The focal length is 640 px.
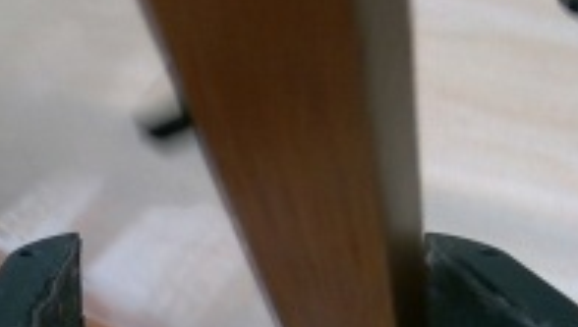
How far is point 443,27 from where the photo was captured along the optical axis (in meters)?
0.294

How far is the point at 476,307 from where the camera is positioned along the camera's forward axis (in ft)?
0.265

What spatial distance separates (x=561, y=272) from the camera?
0.698 feet

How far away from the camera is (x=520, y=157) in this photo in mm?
243

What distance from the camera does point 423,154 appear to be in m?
0.253

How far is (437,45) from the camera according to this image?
288 mm

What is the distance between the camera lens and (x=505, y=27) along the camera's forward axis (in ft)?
0.936

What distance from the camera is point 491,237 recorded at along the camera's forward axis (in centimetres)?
22.6

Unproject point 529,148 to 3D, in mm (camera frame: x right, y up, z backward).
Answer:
(84, 4, -245)

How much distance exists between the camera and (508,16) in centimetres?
28.9

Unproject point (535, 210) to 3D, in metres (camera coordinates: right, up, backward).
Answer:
(0.081, -0.017, -0.228)

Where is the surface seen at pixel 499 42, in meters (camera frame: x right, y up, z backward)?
(0.083, 0.048, -0.281)
